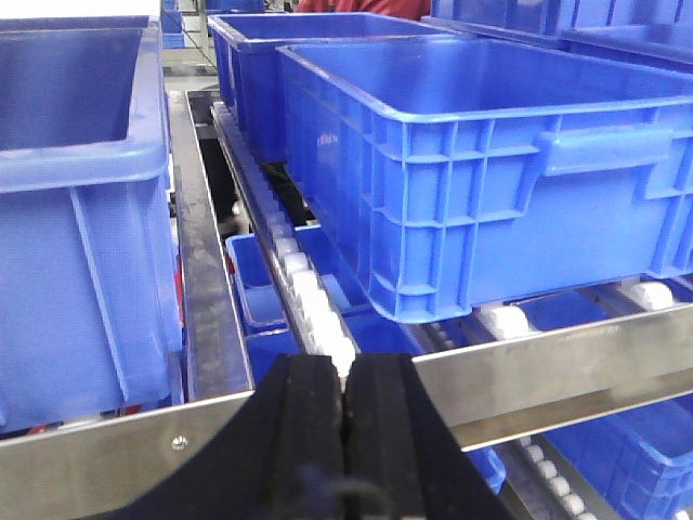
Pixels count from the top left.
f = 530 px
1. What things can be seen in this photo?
Blue plastic bins, a metal rack with white rollers, dark gripper fingers
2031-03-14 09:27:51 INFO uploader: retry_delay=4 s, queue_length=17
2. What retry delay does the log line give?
4 s
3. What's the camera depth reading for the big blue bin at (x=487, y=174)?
approximately 38.3cm
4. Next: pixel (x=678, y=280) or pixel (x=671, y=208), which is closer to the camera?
pixel (x=671, y=208)
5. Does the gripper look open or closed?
Closed, or nearly so
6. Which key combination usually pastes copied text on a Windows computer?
Ctrl+V
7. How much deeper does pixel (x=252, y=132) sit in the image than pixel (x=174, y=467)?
approximately 44.1cm
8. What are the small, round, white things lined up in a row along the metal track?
Rollers
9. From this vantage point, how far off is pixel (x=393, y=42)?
approximately 72.2cm
